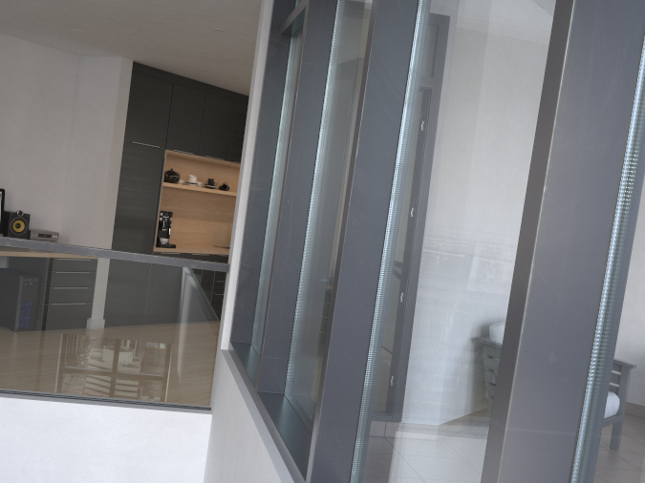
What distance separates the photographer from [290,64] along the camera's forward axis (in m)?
4.82

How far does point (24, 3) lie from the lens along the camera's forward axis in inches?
248

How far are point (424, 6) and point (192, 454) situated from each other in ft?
11.1

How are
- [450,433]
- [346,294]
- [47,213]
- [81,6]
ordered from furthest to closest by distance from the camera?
1. [47,213]
2. [81,6]
3. [346,294]
4. [450,433]

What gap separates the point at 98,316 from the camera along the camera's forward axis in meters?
4.94

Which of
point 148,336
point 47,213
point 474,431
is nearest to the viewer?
point 474,431

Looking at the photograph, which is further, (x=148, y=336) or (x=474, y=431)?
(x=148, y=336)

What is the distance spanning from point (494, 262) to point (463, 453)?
406 millimetres

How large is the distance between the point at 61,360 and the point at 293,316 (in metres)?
1.85

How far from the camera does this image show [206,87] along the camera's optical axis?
31.1 feet

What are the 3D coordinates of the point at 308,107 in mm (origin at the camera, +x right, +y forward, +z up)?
(-62, 3706, 581)

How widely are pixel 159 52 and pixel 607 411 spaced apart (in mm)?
7060

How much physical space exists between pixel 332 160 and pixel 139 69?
5700 mm

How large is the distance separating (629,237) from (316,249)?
2.26 meters

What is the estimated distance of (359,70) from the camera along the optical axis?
314 centimetres

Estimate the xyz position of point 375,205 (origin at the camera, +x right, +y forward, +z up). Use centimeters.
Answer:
(16, 252, 11)

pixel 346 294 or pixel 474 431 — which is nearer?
pixel 474 431

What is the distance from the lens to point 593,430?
4.24 ft

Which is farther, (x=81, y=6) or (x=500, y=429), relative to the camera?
(x=81, y=6)

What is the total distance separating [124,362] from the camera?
4986mm

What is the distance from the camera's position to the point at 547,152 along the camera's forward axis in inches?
51.2

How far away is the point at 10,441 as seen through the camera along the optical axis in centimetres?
478

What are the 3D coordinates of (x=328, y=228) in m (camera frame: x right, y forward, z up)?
(0.02, 3.32, 0.05)
